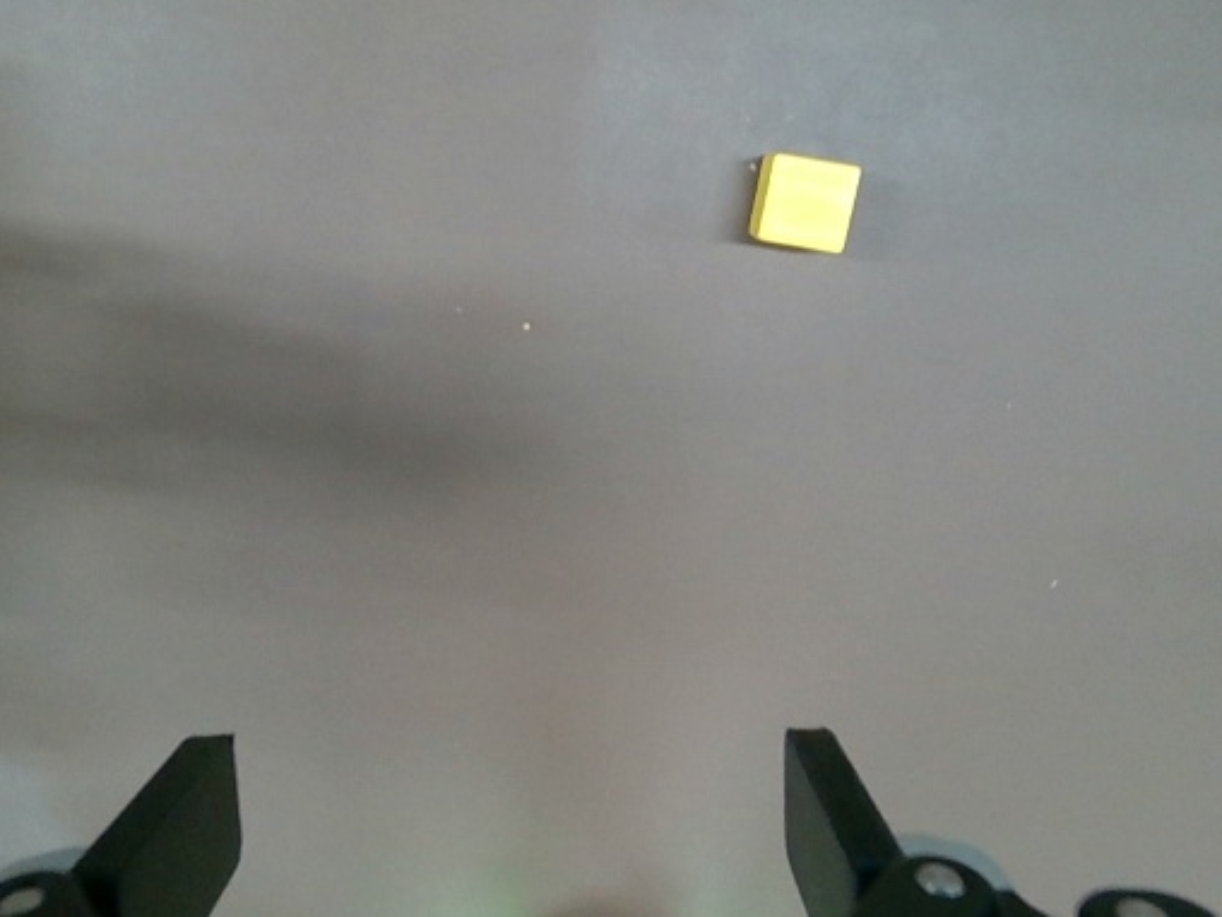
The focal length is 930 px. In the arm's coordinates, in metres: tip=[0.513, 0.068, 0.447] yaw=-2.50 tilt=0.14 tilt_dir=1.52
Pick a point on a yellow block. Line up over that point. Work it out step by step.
Yellow block: pixel (802, 205)
Going straight down, the gripper lands at: (610, 349)
Gap right in the image: about 0.113 m
Gap up in the image: about 0.091 m
Image right, in the arm's axes = (cos(yaw), sin(yaw)) = (cos(-2.50), sin(-2.50)) = (-0.801, -0.598)
Image up, in the arm's axes = (-sin(yaw), cos(yaw)) = (0.598, -0.801)
Move = gap right * image right + gap up * image up = 0.113 * (-0.801, -0.598) + 0.091 * (0.598, -0.801) = (-0.036, -0.140) m
Goal = tip + move = (0.513, 0.068) + (-0.036, -0.140) = (0.477, -0.072) m
Distance to move = sqrt((-0.036)^2 + (-0.140)^2) = 0.145 m
Lined up already (within 0.02 m)? 0.145 >= 0.02, so no
